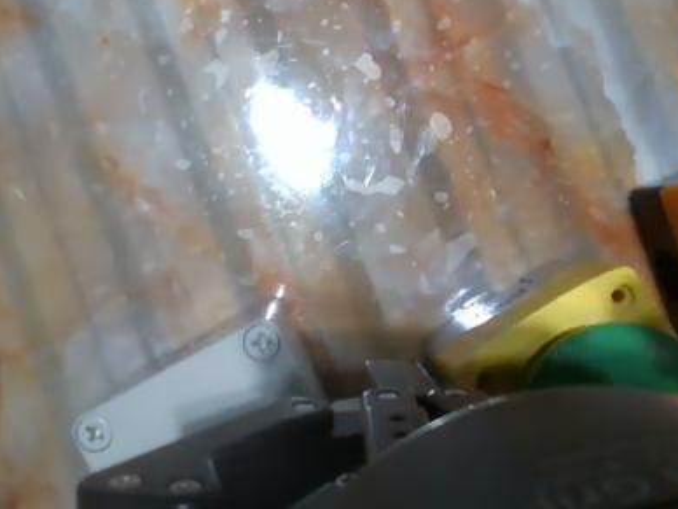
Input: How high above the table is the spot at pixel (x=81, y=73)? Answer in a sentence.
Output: Relative to the table, the height of the spot at pixel (x=81, y=73) is 0 mm.
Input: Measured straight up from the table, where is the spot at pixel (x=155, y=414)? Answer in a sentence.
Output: Measured up from the table, the spot at pixel (x=155, y=414) is at 84 mm.
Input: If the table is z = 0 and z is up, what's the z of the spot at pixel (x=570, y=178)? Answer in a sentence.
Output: Measured up from the table, the spot at pixel (x=570, y=178) is at 0 mm.
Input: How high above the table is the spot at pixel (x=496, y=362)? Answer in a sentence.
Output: Relative to the table, the height of the spot at pixel (x=496, y=362) is 67 mm.
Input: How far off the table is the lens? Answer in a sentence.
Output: The lens's height over the table is 333 mm.
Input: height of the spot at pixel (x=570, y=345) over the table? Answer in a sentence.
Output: Relative to the table, the height of the spot at pixel (x=570, y=345) is 86 mm.
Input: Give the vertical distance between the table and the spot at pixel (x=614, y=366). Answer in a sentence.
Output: The spot at pixel (x=614, y=366) is 88 mm above the table.
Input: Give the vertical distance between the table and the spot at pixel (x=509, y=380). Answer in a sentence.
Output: Relative to the table, the height of the spot at pixel (x=509, y=380) is 67 mm.
